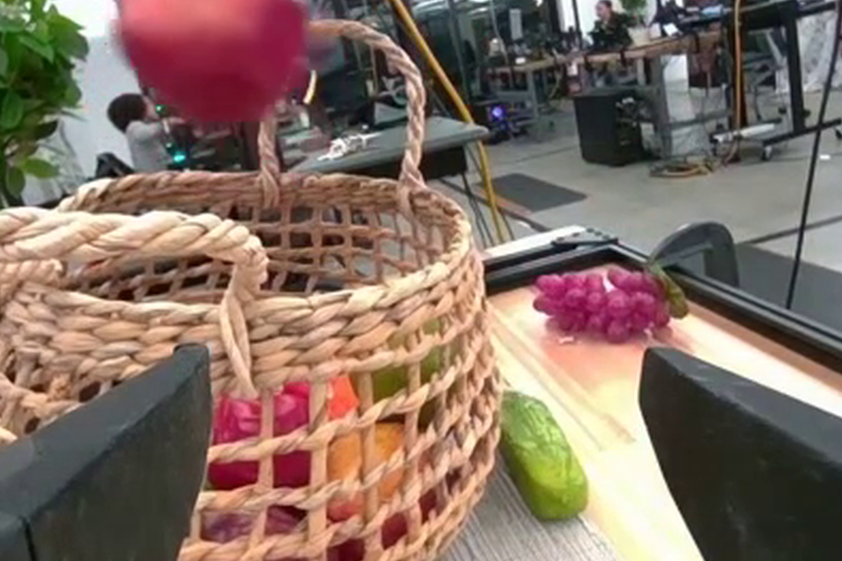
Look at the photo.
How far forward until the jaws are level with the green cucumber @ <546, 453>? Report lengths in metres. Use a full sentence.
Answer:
Along the tool axis, the green cucumber @ <546, 453> sits beyond the tool tip by 0.241 metres.
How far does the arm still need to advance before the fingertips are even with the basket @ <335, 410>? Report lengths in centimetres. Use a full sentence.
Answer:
The fingertips would draw level with the basket @ <335, 410> after a forward move of 13.2 centimetres.
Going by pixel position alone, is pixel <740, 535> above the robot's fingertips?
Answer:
No.
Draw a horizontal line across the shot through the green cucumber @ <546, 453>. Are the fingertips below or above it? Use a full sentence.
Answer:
The fingertips appear above the green cucumber @ <546, 453> in the shot.
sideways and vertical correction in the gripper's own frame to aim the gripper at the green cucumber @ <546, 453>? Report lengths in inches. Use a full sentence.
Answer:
Aligning the claw with the green cucumber @ <546, 453> in the gripper's frame takes 3.5 inches right and 7.7 inches down.
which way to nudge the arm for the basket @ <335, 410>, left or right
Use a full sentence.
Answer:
To center on the basket @ <335, 410>, the arm must translate left.
